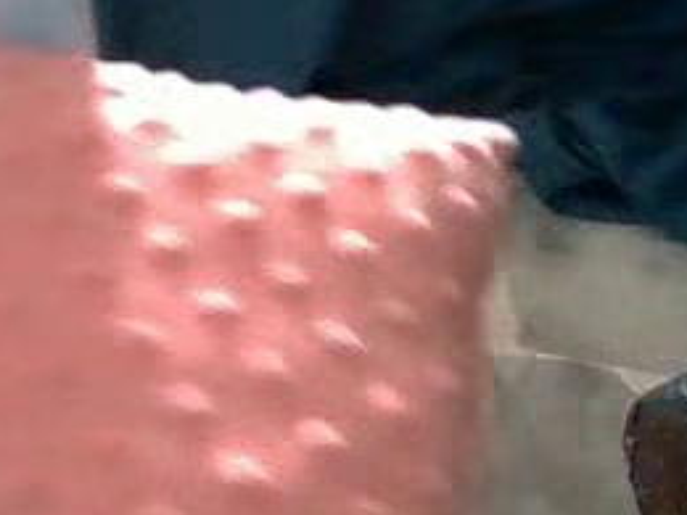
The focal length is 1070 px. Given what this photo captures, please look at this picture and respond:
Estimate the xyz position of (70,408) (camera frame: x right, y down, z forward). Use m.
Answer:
(-0.044, 0.024, 0.168)

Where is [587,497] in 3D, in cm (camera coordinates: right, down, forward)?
(12.7, 12.7, 57.5)

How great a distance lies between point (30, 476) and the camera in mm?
159

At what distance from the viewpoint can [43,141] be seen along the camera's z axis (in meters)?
0.21

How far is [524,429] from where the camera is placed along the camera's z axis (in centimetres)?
60.7

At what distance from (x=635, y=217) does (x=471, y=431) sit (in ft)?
1.78

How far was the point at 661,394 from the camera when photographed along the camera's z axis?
10.0 cm

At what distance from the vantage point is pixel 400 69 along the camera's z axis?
2.519 feet

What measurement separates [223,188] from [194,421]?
0.05m

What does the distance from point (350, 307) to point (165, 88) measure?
70 mm

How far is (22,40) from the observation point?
0.906 ft

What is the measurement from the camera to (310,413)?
0.18 metres

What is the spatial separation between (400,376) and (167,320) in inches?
1.63

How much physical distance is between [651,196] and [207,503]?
581mm

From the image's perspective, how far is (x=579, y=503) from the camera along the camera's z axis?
57.4 cm

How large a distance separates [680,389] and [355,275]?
0.344 feet

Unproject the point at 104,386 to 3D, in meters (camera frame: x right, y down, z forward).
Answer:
(-0.039, 0.021, 0.171)

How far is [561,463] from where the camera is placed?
1.939 ft
